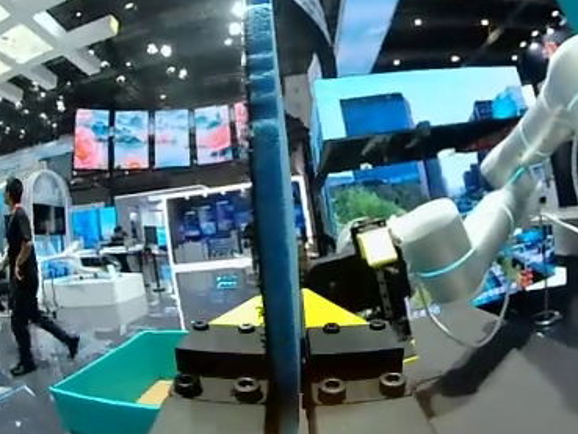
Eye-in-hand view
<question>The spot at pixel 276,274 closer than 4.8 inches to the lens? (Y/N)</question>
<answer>Y</answer>
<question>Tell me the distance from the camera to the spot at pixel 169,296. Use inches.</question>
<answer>223.1 inches</answer>
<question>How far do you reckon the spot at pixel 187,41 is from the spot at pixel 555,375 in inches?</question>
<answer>256.9 inches</answer>
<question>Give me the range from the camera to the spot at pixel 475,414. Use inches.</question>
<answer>15.8 inches</answer>
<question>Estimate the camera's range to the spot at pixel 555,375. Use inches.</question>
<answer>15.5 inches</answer>
